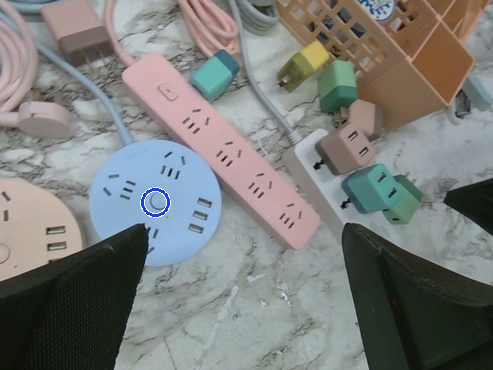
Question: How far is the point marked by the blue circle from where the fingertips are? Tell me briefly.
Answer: Estimated at 15.3 cm.

